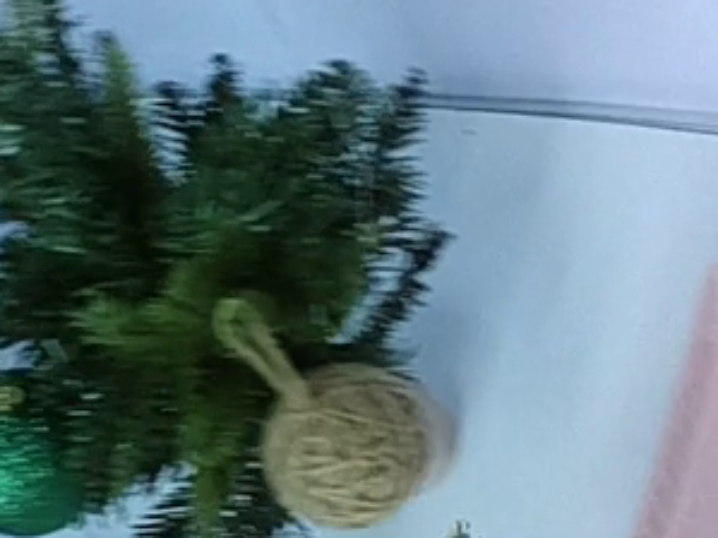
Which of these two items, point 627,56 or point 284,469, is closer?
point 284,469

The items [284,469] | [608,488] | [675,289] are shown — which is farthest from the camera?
[675,289]

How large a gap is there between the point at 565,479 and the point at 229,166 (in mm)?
321

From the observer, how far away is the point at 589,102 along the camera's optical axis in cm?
64.3

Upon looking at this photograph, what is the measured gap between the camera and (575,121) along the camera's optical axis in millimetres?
638

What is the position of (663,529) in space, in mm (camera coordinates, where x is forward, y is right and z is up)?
(469, 191, -154)

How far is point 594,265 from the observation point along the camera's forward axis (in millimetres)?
576

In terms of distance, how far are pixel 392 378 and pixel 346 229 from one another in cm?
7.0

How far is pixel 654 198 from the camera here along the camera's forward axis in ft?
1.902

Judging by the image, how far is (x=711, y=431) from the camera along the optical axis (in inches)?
19.14

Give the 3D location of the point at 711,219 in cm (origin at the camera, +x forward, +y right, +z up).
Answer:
(55.3, 25.1, 3.6)

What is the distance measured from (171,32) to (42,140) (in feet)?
1.721

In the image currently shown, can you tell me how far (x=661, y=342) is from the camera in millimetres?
530

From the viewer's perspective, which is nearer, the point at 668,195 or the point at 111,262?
the point at 111,262

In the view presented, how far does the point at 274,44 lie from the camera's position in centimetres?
73.9

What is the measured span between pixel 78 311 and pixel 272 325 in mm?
80

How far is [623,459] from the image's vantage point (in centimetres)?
50.2

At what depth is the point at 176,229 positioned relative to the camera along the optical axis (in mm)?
308

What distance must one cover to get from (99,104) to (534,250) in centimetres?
38.3

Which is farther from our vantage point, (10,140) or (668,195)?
(668,195)

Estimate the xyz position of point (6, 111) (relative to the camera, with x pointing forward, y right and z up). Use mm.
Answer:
(288, -131, 61)

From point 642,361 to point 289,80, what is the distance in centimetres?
43.5

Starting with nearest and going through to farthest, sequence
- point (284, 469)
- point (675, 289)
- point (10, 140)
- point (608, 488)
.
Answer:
1. point (284, 469)
2. point (10, 140)
3. point (608, 488)
4. point (675, 289)
